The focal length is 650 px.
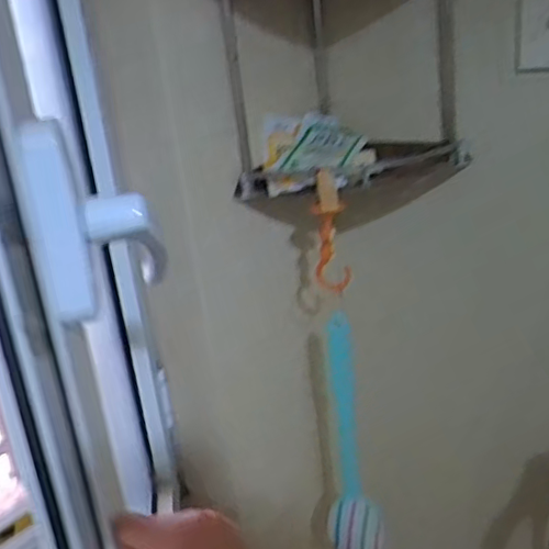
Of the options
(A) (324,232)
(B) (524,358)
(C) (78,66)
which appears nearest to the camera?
(C) (78,66)

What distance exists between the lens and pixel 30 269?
1.203 ft

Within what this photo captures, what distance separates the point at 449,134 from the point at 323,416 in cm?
49.2

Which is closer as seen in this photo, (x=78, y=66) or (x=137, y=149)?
(x=78, y=66)

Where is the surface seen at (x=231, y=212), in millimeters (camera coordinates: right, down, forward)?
(-57, -82, 856)

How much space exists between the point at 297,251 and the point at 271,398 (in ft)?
0.75

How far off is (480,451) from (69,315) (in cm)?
86.6

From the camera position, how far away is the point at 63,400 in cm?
39.3

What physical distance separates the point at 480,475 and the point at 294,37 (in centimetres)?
75.4

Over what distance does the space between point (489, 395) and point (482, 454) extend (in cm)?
12.1

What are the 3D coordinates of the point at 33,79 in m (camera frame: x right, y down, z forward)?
(-0.263, -0.213, 0.708)

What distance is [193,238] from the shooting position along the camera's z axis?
83.2 cm

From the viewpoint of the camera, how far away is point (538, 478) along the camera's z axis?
3.295ft

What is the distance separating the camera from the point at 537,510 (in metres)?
1.03

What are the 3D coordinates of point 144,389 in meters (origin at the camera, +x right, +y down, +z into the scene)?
(-0.172, 0.151, 0.863)

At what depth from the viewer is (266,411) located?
99.0 centimetres

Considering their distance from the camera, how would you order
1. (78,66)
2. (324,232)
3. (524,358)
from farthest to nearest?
(524,358) > (324,232) > (78,66)

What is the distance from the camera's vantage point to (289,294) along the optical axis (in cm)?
100.8

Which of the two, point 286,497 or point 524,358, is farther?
point 286,497

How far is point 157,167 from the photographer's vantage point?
819mm

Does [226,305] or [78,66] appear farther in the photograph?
[226,305]

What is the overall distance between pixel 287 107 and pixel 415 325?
0.40m

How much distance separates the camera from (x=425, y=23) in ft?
2.86
